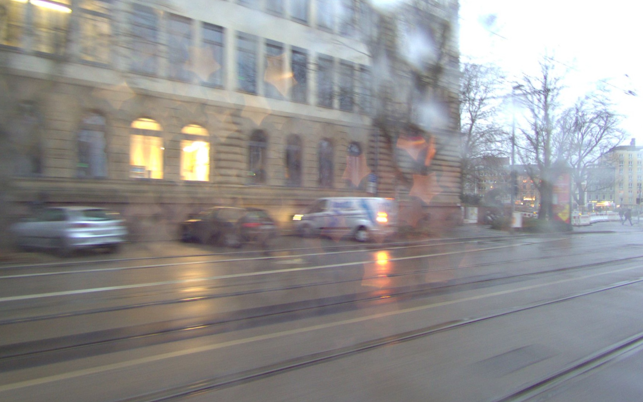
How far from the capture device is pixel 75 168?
15735 mm

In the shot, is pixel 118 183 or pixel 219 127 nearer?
pixel 118 183

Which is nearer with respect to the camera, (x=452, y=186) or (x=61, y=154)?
(x=61, y=154)

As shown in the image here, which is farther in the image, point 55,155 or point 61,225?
point 55,155

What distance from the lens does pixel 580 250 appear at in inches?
478

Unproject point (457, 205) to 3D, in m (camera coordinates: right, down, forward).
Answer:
(10.44, 0.31, 28.16)

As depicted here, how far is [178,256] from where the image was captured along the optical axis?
1028 centimetres

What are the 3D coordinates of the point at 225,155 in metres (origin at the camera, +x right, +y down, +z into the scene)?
(-4.95, -2.25, 18.84)

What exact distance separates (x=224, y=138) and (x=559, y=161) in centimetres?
2227

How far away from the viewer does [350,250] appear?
16.1 m

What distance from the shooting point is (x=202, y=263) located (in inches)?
352

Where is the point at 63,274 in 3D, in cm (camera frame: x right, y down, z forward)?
(-733, 201, 1032)

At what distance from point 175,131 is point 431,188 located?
1796cm

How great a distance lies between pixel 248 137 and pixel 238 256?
10.7 m

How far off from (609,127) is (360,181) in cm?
1687

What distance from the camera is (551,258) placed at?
33.6 ft

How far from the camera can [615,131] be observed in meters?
22.1

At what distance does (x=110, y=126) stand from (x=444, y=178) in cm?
2203

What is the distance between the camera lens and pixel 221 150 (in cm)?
1871

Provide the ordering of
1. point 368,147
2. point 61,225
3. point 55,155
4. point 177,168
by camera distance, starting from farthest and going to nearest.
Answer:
point 368,147 > point 177,168 > point 55,155 > point 61,225

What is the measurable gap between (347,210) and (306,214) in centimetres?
220

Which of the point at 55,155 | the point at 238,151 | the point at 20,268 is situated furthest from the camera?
the point at 238,151

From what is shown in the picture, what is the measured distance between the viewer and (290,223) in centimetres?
2068
